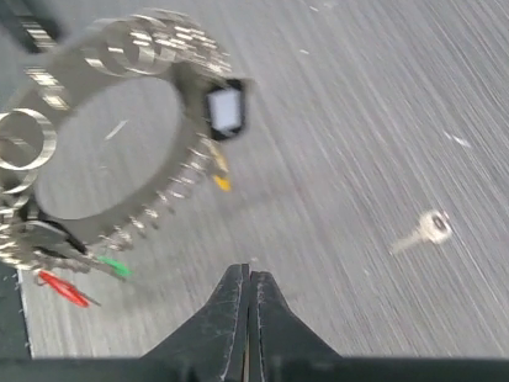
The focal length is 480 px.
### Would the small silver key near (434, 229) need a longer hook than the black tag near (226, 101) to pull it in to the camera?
yes

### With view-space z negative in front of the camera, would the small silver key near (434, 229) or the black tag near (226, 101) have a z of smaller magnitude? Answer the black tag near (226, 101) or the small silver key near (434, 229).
the black tag

